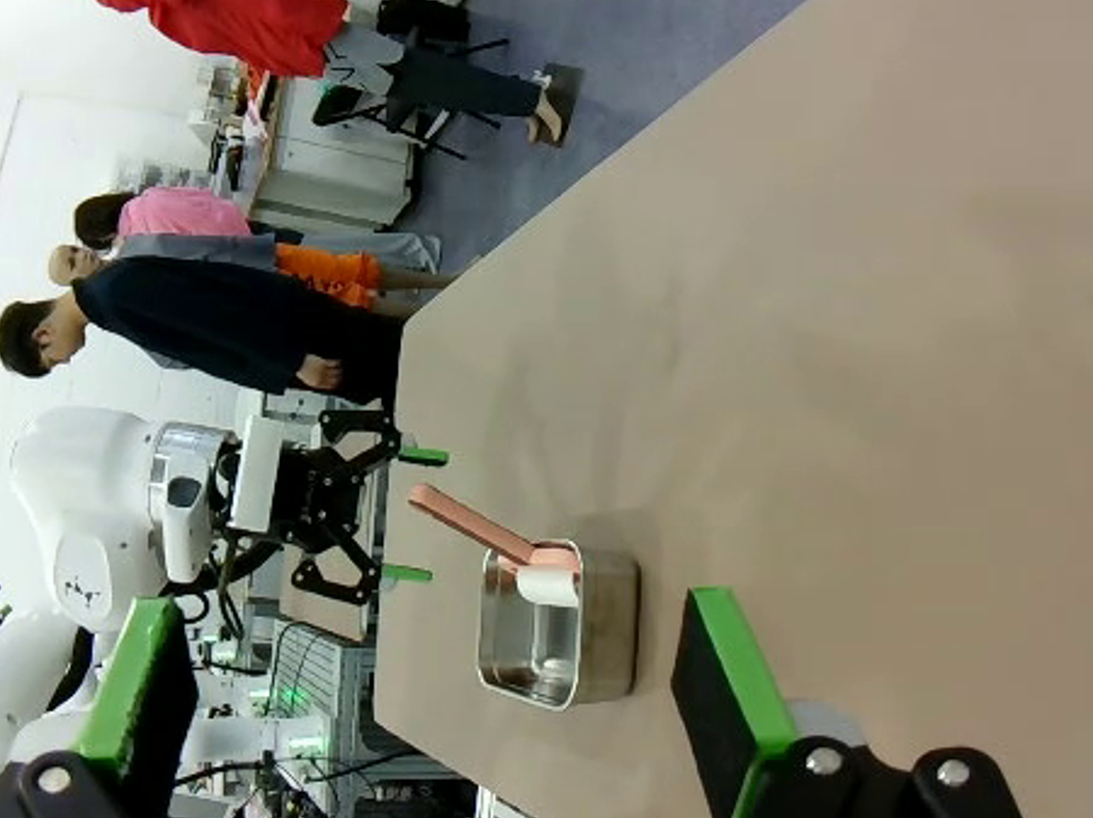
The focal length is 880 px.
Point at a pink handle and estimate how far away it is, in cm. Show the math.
Position in the image: (440, 506)
Edge pixels: (413, 490), (531, 558)
Apparent size = sqrt((531 - 413)**2 + (558 - 490)**2) = 136 px
Physical size ~ 10.4 cm
Depth = focal length * physical size / apparent size = 880 * 10.4 / 136 = 67.3 cm
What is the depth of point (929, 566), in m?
0.391
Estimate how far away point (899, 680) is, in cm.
39.3
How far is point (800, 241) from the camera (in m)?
0.523
